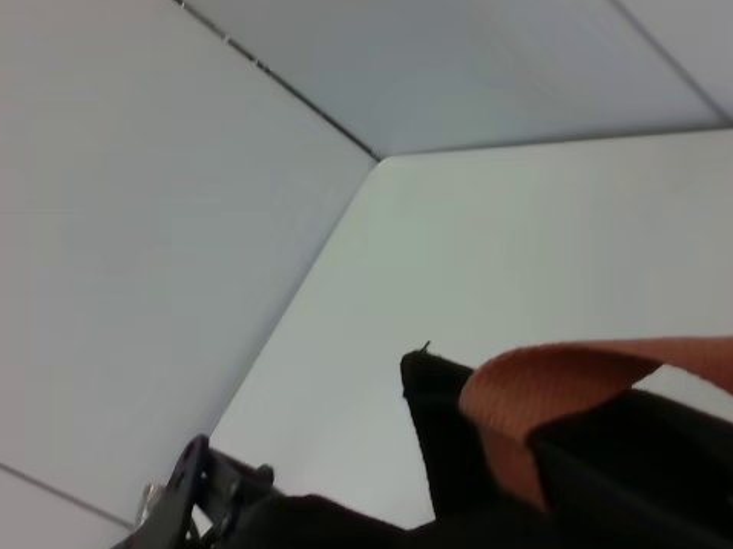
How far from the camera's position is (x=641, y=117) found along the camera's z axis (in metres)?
0.581

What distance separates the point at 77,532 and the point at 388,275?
1.149ft

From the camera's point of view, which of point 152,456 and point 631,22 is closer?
point 631,22

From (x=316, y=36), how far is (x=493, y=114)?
0.146 meters

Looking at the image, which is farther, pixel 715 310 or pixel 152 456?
pixel 152 456

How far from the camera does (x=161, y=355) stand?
0.828 meters

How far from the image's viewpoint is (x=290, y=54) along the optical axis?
75.2 centimetres

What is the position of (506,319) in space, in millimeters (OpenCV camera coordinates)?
(92, 30, 609)

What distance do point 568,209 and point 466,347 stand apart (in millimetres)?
115

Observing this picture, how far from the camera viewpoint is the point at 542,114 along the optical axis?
0.640 metres

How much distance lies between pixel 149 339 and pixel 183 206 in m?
0.121

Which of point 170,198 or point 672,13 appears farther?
point 170,198

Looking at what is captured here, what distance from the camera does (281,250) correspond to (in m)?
0.872

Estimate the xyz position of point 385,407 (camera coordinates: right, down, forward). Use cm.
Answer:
(1.4, 9.5, 66.5)

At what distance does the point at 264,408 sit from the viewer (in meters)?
0.805

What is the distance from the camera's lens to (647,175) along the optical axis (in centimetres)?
57.8

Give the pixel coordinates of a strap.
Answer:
(598,373)

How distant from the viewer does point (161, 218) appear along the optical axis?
811 mm
